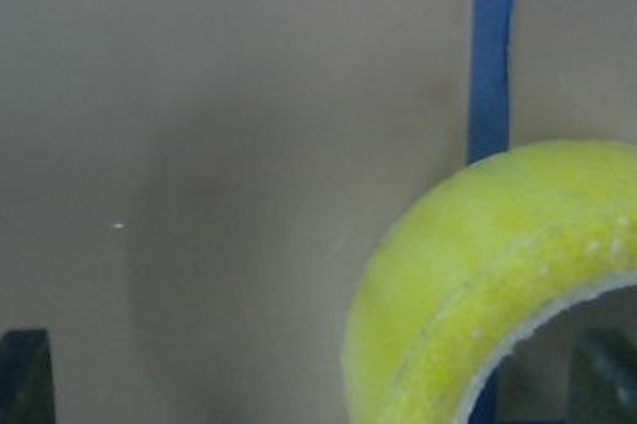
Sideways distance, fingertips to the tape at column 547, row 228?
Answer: right: 4.6 cm
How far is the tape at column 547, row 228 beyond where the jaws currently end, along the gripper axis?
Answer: 1.4 cm
